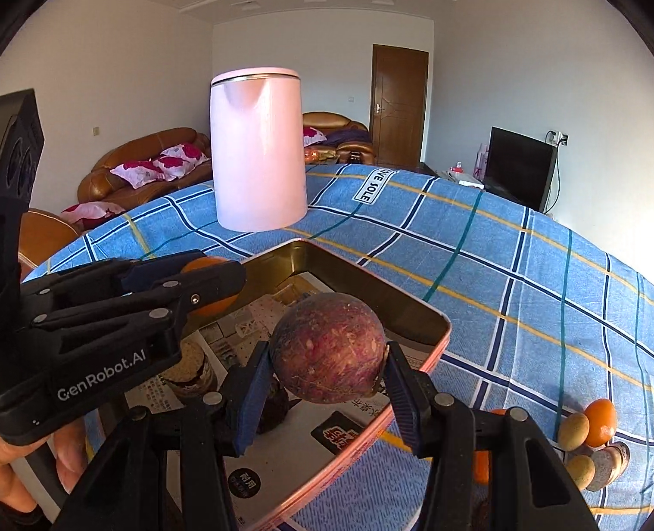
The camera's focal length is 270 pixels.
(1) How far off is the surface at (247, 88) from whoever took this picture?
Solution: 0.244m.
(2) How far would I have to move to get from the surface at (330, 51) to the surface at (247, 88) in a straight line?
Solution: 4.157m.
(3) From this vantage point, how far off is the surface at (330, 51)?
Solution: 3.057m.
